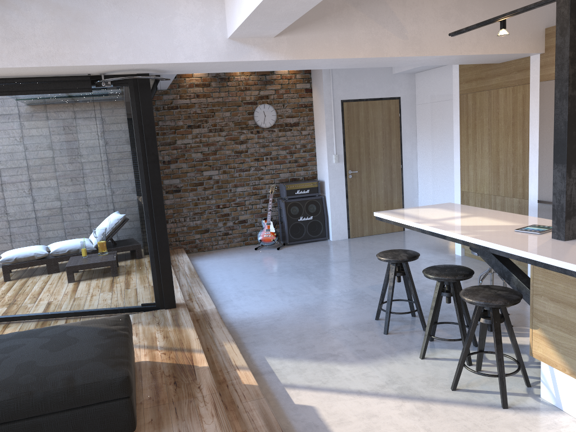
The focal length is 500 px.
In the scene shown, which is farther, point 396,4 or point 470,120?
point 470,120

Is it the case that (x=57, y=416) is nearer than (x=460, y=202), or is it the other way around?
(x=57, y=416)

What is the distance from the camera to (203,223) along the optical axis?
24.9ft

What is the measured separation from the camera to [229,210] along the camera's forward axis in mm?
7674

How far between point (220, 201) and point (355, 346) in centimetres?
423

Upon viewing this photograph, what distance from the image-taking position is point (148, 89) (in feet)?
13.7

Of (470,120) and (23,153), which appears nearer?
(23,153)

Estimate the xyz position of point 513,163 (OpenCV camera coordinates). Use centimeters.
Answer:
(238, -63, 527)

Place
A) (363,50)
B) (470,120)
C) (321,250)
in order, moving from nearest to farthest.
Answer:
(363,50), (470,120), (321,250)

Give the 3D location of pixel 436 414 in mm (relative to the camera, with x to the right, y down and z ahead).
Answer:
(867, 1110, 2906)

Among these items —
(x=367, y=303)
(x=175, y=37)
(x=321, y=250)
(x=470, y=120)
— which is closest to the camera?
(x=175, y=37)

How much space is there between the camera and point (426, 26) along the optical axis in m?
4.30

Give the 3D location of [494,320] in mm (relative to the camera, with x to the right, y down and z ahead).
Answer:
(1226, 578, 2965)

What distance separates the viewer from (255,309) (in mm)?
4922

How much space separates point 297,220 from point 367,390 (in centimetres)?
457

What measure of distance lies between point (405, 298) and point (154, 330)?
7.92ft

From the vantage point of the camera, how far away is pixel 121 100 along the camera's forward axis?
4.21 meters

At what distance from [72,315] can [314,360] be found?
230 centimetres

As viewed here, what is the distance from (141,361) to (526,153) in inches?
164

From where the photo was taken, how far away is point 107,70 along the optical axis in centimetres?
385

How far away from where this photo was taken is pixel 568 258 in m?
2.65

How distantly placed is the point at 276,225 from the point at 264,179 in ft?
2.47

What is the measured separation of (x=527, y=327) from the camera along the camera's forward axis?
159 inches
